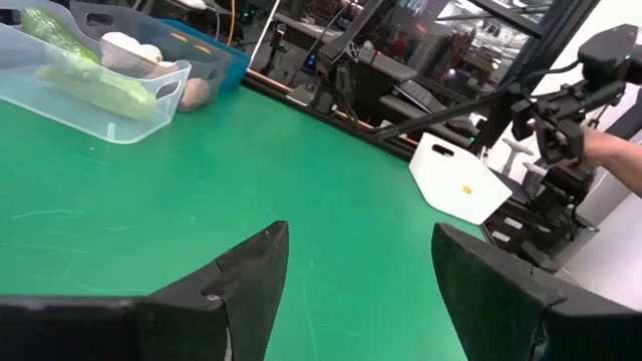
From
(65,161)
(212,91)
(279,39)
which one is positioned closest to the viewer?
(65,161)

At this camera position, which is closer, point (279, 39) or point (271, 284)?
point (271, 284)

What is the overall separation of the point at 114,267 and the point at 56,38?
0.282m

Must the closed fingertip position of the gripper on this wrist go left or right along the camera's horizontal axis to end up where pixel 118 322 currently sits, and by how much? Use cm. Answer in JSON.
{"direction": "left", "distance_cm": 3.3}

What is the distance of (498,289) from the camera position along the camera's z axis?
67 mm

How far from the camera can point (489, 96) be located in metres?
0.717

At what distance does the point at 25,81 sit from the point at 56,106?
35mm

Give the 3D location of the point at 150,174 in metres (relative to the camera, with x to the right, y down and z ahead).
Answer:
(-0.184, -0.010, 0.344)

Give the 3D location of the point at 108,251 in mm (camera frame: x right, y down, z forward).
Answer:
(-166, 52, 249)

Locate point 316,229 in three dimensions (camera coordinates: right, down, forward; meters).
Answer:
(-0.009, 0.054, 0.390)

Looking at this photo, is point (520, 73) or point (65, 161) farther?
point (520, 73)

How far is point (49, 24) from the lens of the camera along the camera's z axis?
37.2 cm

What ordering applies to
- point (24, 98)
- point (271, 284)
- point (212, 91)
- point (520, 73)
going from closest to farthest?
point (271, 284)
point (24, 98)
point (212, 91)
point (520, 73)

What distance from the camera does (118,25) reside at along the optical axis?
53.1cm

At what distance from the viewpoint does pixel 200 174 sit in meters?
0.381

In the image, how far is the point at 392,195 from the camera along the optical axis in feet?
1.875

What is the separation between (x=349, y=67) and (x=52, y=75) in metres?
0.523

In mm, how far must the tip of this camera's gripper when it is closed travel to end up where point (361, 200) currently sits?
399

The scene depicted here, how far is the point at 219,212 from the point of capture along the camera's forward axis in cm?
34.2

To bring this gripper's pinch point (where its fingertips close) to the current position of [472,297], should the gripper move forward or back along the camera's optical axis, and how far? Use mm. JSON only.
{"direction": "back", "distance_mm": 33}

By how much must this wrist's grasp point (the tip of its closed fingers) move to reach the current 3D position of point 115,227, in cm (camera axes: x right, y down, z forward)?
(-18.4, 1.7, 16.0)

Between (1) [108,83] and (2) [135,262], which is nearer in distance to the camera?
(2) [135,262]

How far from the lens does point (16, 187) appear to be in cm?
26.2

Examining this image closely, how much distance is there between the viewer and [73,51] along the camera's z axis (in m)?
0.324

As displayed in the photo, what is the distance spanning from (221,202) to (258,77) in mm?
529

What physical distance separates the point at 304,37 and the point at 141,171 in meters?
0.883

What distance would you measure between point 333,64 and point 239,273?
698 millimetres
